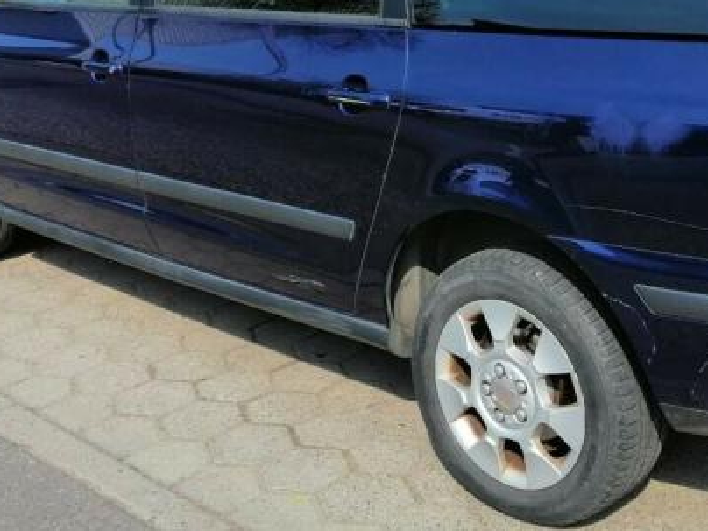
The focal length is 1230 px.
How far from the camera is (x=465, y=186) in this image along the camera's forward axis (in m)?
3.05

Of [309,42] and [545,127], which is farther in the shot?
[309,42]

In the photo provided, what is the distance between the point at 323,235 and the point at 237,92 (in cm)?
52

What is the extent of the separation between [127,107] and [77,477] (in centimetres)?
124

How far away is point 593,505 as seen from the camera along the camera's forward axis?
3.04 m

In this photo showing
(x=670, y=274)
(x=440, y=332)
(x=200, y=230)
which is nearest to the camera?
(x=670, y=274)

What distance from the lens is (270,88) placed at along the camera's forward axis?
355 centimetres

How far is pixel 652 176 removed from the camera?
8.77 ft

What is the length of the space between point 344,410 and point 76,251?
2.22 metres

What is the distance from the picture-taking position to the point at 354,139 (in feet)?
10.9

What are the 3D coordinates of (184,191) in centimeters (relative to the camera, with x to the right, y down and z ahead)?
(-54, -24, 400)

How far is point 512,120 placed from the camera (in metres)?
2.91

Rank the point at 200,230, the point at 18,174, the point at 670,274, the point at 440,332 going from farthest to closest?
the point at 18,174 > the point at 200,230 > the point at 440,332 > the point at 670,274

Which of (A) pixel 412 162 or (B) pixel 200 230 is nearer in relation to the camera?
(A) pixel 412 162

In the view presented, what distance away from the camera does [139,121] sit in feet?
13.5

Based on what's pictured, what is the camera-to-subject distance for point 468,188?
304 cm

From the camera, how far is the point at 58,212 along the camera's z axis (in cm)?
473

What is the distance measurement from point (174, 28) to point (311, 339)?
1.28 meters

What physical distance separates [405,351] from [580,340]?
2.29 feet

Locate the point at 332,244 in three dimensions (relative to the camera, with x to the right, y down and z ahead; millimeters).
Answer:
(-61, -62, 3529)

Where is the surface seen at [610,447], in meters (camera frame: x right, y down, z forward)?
(0.61, 0.43, 2.94)

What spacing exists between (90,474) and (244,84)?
3.93 feet

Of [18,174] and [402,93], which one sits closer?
[402,93]
